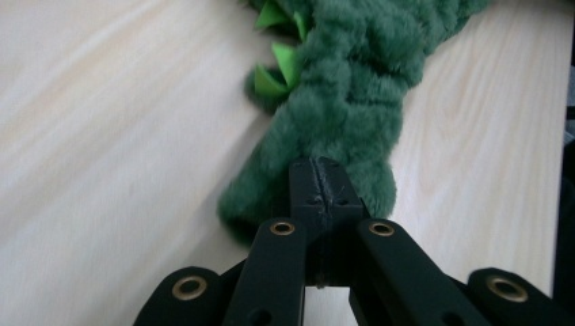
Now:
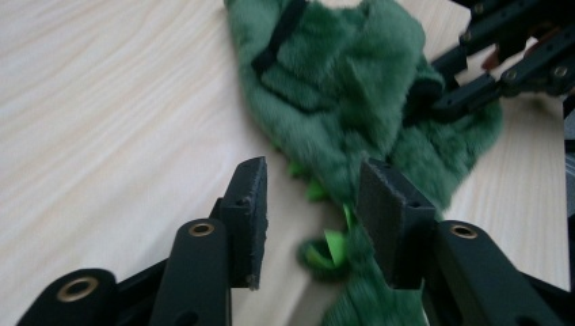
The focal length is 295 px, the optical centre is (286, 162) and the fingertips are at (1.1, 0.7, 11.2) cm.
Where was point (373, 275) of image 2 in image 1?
[322, 80]
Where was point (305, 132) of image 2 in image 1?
out of view
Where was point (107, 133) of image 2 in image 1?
out of view
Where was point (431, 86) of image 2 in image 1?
out of view
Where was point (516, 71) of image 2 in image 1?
out of view
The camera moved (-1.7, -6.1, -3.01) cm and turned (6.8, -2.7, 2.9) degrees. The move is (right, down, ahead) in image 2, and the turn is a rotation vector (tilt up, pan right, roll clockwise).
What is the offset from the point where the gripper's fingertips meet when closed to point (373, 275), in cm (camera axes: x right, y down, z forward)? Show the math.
Same point in image 1: (322, 80)
Lens distortion: small
With the camera's turn undone = (322, 80) rotated by (-6.8, 2.7, -2.9) degrees = (332, 114)
Shift in y = 114 - 275 = -161 px
Pixels from centre = 114 - 162 = -48 px
Depth = (focal length · move down - pixels from centre · move ahead) / shift = (295 · (-6.1) - (-48) · (-3.01)) / (-161) = (-1799.5 - 144.48) / (-161) = -1943.98 / (-161) = 12.1 cm
Right of the camera = (x - centre x) · depth / focal length = (373 - 286) · 12.1 / 295 = 3.6 cm
Down from the camera = (y - centre y) · depth / focal length = (275 - 162) · 12.1 / 295 = 4.6 cm
From the fingertips = (right, down, depth) - fingertips = (3.6, 4.6, 12.1) - (1.1, 0.7, 11.2) = (2.5, 3.9, 0.9) cm
Between the fingers? no
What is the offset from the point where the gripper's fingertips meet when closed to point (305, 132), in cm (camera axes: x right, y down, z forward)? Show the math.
Same point in image 1: out of view, so can't triangulate
Depth ≈ 18.1 cm
Right of the camera = (x - centre x) · depth / focal length = (305 - 286) · 18.1 / 295 = 1.2 cm
Down from the camera = (y - centre y) · depth / focal length = (132 - 162) · 18.1 / 295 = -1.8 cm
From the fingertips = (right, down, depth) - fingertips = (1.2, -1.8, 18.1) - (1.1, 0.7, 11.2) = (0.1, -2.5, 6.9) cm
Between the fingers? no
